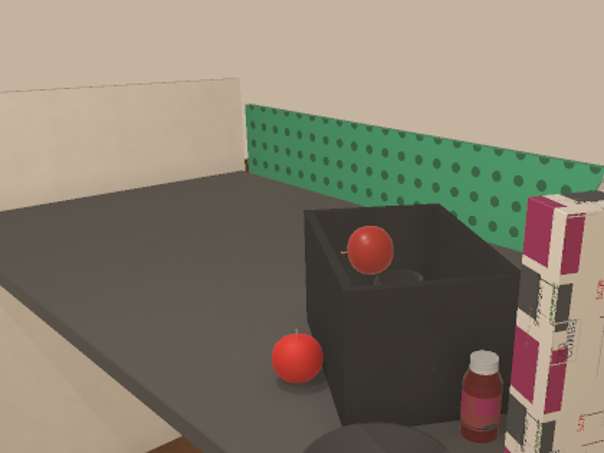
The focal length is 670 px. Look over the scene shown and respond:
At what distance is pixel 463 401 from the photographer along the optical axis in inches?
27.06

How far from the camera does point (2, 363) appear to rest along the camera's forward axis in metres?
1.68

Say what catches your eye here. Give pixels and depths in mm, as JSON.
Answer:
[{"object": "bottle", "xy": [481, 399], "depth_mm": 669}]

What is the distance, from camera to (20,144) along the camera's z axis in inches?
62.97

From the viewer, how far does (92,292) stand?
112.8cm

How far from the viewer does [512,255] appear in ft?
4.07

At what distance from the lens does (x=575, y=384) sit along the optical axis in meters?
0.54

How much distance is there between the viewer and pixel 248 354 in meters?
0.90

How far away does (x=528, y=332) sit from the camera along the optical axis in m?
0.55
